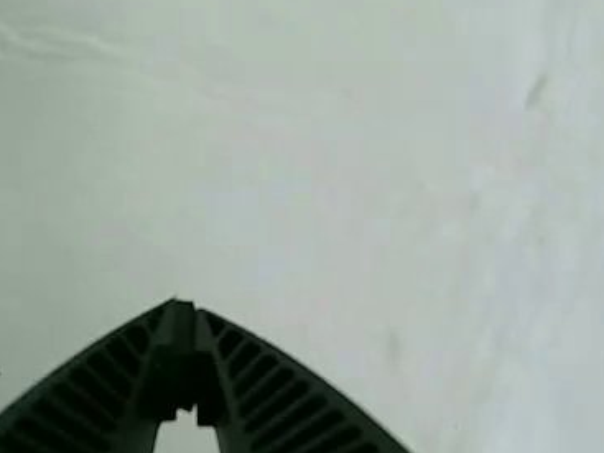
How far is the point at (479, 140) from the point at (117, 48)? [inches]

4.8

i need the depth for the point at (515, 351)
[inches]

9.2

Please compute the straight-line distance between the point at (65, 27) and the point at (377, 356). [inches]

6.0

